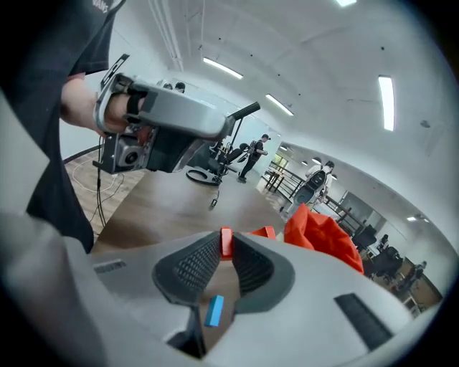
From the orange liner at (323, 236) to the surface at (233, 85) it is 5106 millimetres.
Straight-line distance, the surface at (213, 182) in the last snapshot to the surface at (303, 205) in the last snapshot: 504 millimetres.
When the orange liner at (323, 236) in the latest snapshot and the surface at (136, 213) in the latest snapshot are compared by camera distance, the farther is the surface at (136, 213) in the latest snapshot.
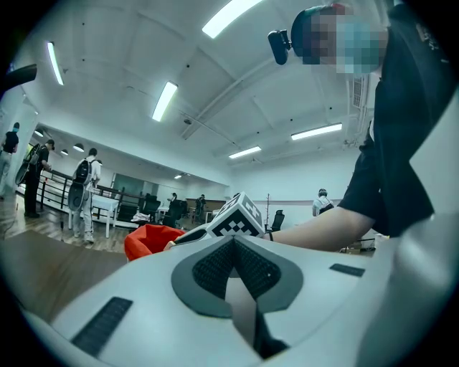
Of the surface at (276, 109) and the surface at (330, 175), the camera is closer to the surface at (276, 109).
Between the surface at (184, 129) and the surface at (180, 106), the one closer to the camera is the surface at (180, 106).
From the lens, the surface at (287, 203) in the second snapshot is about 3503 millimetres away.
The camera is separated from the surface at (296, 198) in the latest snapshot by 3294 millimetres.
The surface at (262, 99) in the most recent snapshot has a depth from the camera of 2121 millimetres.
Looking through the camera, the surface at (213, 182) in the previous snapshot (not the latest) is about 636 millimetres away.
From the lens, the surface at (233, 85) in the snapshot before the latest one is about 3465 millimetres away.
